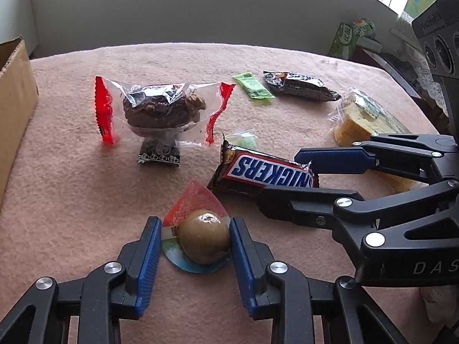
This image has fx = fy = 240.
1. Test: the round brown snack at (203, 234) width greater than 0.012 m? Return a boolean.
true
